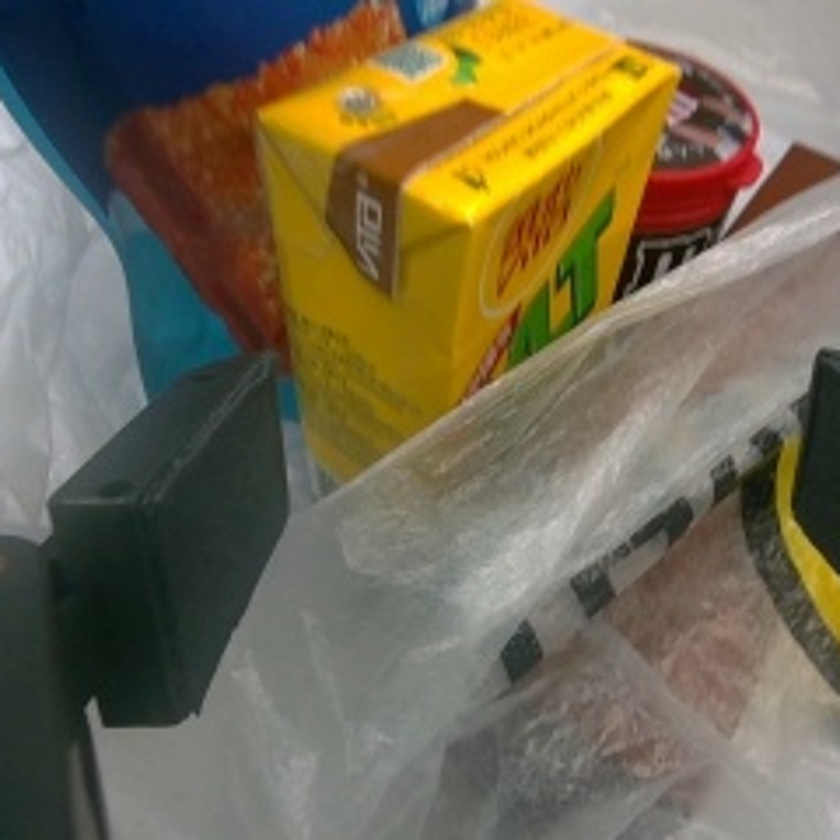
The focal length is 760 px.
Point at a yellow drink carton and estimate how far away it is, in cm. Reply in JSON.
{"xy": [460, 218], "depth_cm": 10.5}
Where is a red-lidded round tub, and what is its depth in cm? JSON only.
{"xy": [698, 148], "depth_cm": 17.7}
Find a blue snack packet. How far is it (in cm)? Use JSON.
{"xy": [173, 194], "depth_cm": 13.3}
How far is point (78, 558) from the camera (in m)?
0.07
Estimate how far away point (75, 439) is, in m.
0.20
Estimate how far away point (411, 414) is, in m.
0.14
